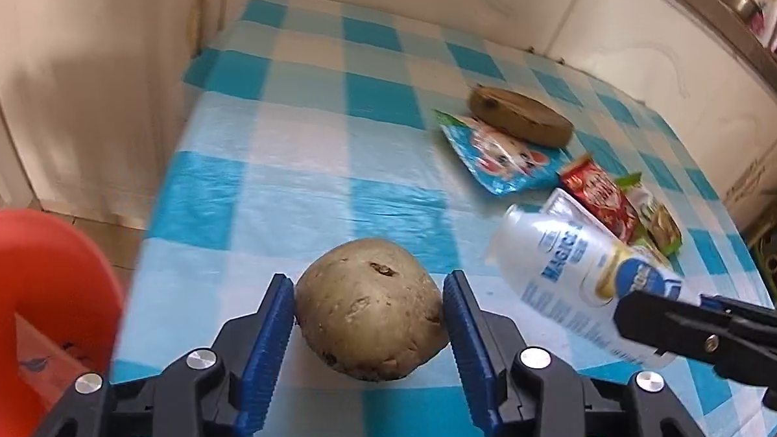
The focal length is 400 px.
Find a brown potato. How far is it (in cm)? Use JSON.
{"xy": [372, 310], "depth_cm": 11.0}
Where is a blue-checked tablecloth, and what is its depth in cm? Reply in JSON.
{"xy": [310, 161], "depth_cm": 21.8}
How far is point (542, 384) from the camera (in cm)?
6.8
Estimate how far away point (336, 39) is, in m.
0.331
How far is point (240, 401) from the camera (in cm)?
7.0
